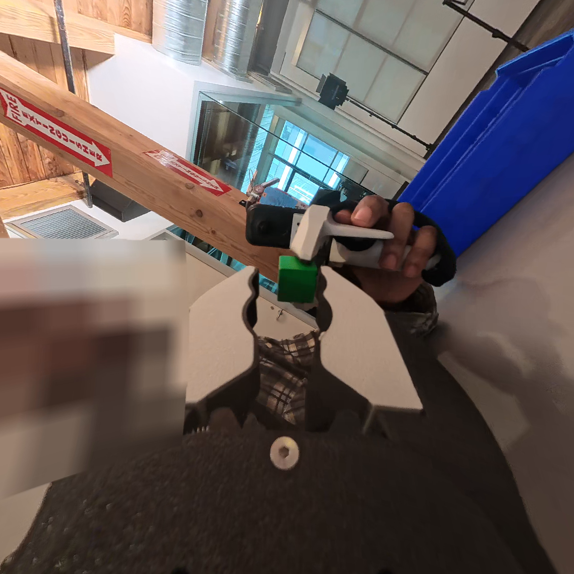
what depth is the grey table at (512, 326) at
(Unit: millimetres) approx. 252 mm
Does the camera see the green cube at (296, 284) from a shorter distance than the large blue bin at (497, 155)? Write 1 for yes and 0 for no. 1
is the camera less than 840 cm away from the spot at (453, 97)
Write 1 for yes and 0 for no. 1
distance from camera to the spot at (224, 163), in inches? approx. 146.3 in
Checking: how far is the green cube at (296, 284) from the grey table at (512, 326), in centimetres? approx. 26.4 cm
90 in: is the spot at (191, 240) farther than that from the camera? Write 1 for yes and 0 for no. 1
